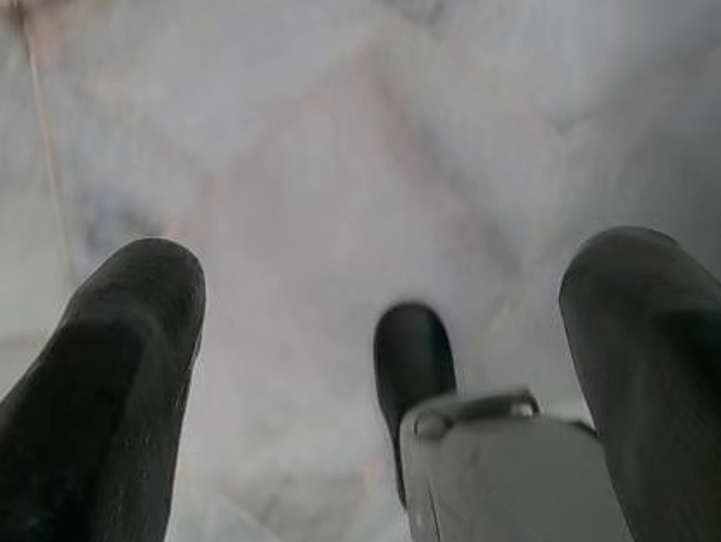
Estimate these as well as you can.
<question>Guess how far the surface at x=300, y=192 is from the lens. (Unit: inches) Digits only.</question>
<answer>25.2</answer>
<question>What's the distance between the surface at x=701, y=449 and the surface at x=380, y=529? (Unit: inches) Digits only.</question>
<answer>24.0</answer>
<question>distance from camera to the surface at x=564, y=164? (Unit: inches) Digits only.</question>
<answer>25.2</answer>
